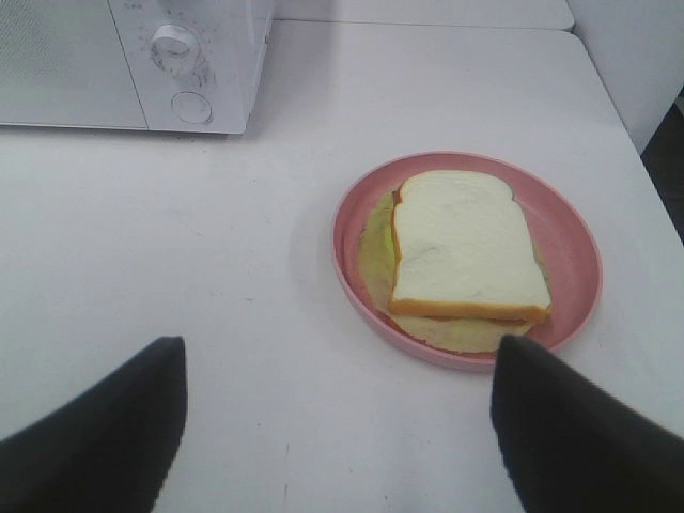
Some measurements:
<question>distance from camera to the sandwich at x=463, y=251, in cm? Roughly is fine.</question>
<answer>39</answer>
<question>For this image, determine the depth of the round pink plate at x=573, y=241. Measure in cm. Roughly is fine.</question>
<answer>45</answer>
<question>Which is at less depth: the point at x=433, y=313 or the point at x=621, y=97?</question>
<answer>point at x=433, y=313</answer>
<question>From this vantage point, how far off is the point at x=418, y=337, in cm? Roughly is fine.</question>
<answer>38</answer>
<question>Is the point at x=346, y=464 out past 20 centimetres from the camera? Reply YES or NO.</question>
<answer>YES</answer>
<question>Quick one: depth of the point at x=591, y=343, in cm? Roughly is fine.</question>
<answer>41</answer>
